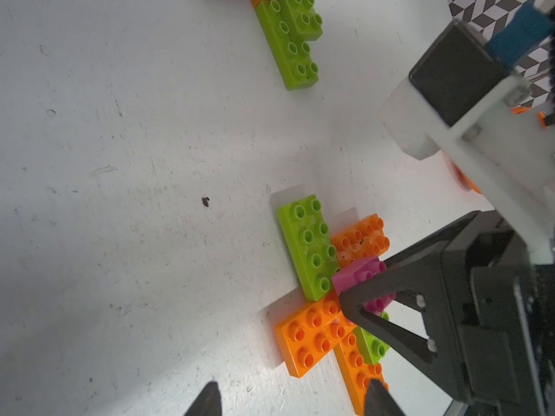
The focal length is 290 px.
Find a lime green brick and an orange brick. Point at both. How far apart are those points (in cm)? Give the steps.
Lime green brick: pixel (304, 227), depth ~ 20.3 cm
Orange brick: pixel (316, 327), depth ~ 19.0 cm
Difference in the image plane ~ 6.0 cm
Depth difference = 20.3 - 19.0 = 1.3 cm
Total distance = sqrt(difference in the image plane**2 + depth difference**2) = sqrt(6.0**2 + 1.3**2) = 6.1 cm
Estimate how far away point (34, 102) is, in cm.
13.7
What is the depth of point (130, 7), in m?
0.172
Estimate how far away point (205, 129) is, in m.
0.189
